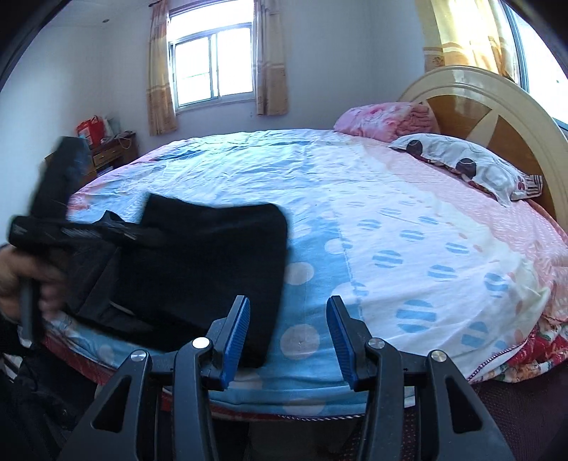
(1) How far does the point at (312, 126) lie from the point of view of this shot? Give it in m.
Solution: 2.128m
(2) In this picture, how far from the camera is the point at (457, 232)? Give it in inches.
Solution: 8.4in
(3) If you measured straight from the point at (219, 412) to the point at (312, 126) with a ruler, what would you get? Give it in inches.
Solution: 97.6in
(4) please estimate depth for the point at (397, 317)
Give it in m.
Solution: 0.137m
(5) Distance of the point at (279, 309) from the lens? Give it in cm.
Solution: 17.1cm
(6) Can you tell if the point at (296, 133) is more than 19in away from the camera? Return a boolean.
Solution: true
